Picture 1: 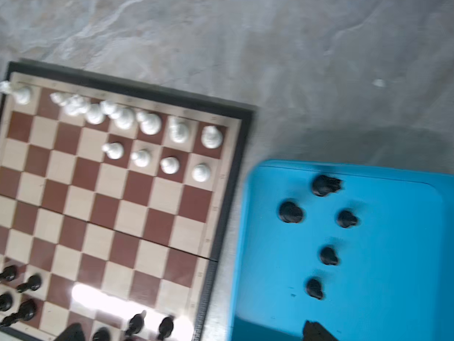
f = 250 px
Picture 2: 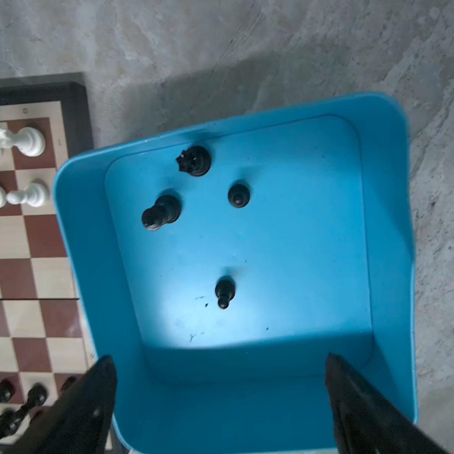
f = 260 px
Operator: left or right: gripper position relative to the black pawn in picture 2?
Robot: Right.
